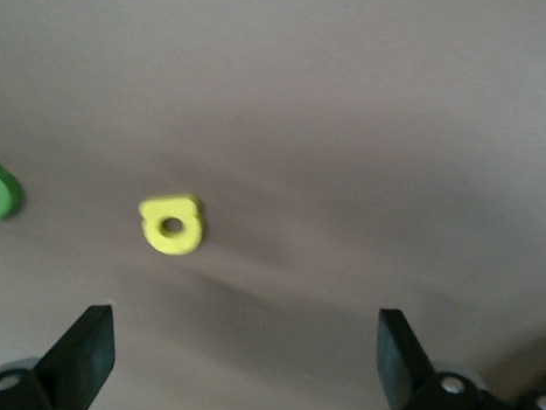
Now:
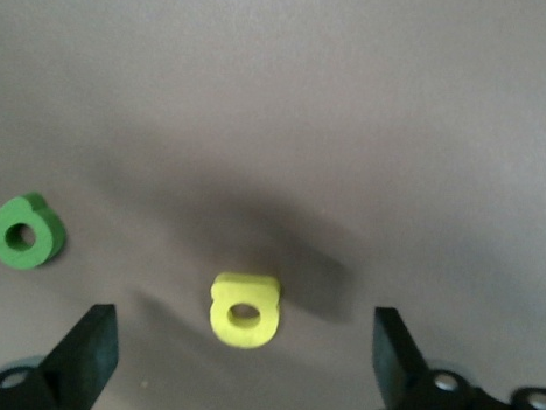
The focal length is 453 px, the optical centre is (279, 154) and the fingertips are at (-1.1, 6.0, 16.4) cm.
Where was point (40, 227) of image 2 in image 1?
out of view
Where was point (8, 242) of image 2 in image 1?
out of view
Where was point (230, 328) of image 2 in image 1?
[163, 239]
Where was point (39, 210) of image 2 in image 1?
out of view
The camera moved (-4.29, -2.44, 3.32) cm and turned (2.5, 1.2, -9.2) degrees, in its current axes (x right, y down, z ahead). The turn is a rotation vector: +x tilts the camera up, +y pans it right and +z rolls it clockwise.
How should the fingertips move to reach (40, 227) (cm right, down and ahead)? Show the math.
Same point in image 1: out of view, so can't triangulate
Depth ≈ 15.7 cm
Right of the camera = (x - centre x) × depth / focal length = (40 - 279) × 15.7 / 453 = -8.3 cm
Down from the camera = (y - centre y) × depth / focal length = (227 - 154) × 15.7 / 453 = 2.5 cm
Offset = (right, down, depth) - fingertips = (-8.3, 2.5, 15.7) - (-1.1, 6.0, 16.4) = (-7.2, -3.5, -0.7) cm
Between the fingers? no
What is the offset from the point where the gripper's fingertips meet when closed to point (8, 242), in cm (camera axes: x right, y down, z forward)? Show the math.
Same point in image 1: out of view, so can't triangulate
Depth ≈ 16.0 cm
Right of the camera = (x - centre x) × depth / focal length = (8 - 279) × 16.0 / 453 = -9.6 cm
Down from the camera = (y - centre y) × depth / focal length = (242 - 154) × 16.0 / 453 = 3.1 cm
Offset = (right, down, depth) - fingertips = (-9.6, 3.1, 16.0) - (-1.1, 6.0, 16.4) = (-8.5, -2.9, -0.4) cm
Between the fingers? no
